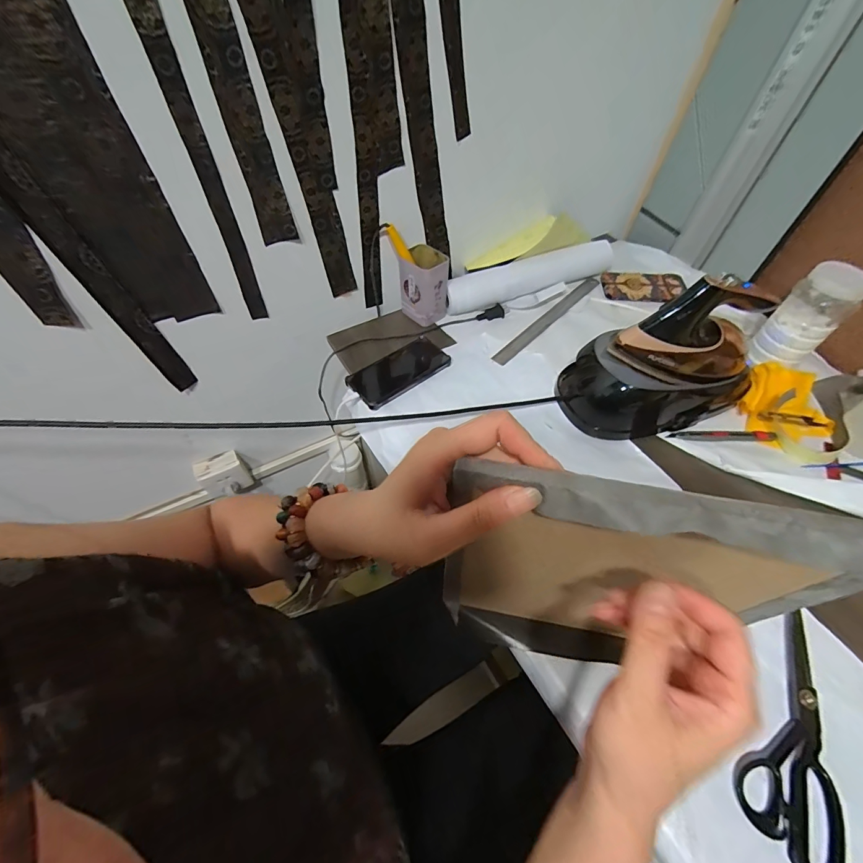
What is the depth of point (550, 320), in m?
0.77
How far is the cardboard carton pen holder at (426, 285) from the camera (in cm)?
72.7
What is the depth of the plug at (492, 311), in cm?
76.5
